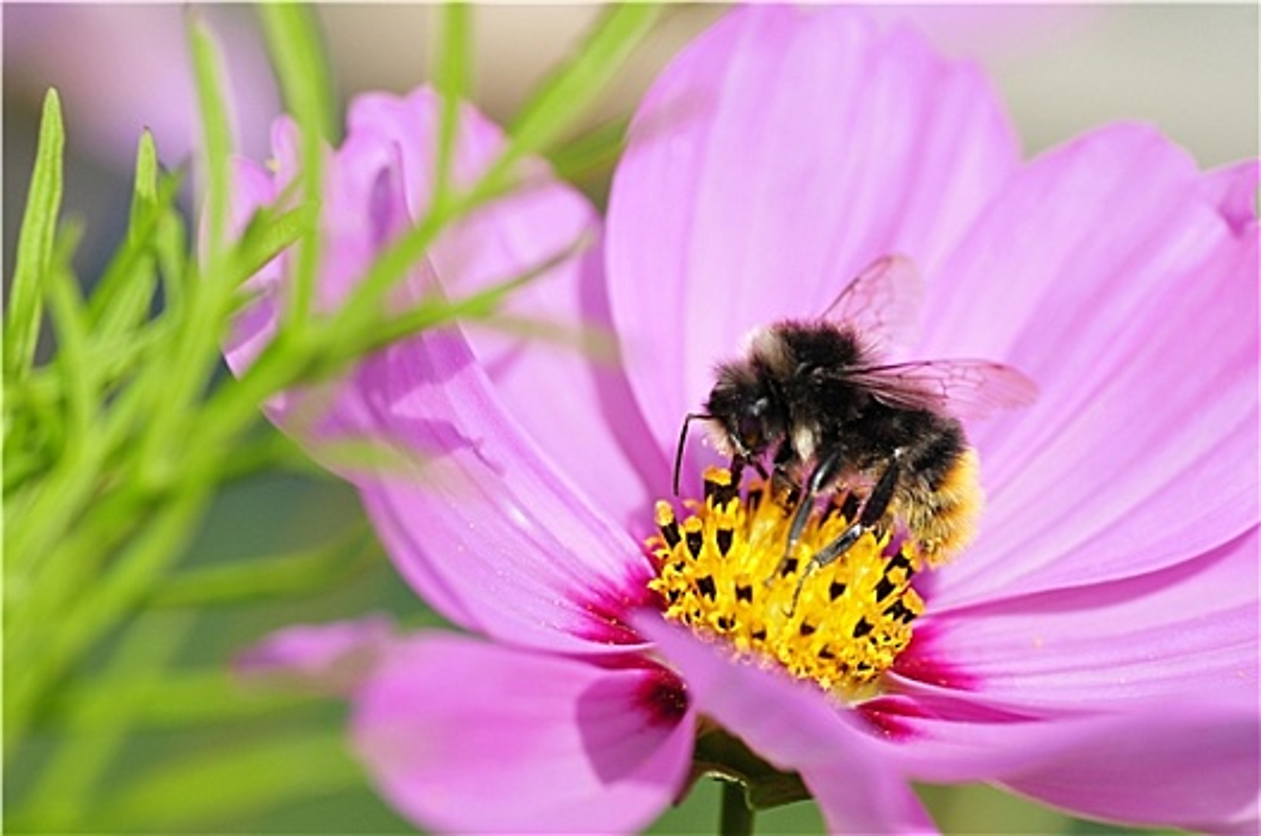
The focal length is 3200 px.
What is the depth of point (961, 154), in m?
0.172
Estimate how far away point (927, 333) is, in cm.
17.0
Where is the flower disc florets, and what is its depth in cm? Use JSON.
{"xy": [791, 593], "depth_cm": 15.3}
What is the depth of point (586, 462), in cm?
16.4
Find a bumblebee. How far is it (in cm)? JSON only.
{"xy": [860, 419], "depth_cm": 15.7}
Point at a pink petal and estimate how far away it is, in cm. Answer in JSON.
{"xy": [462, 416], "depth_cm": 13.9}
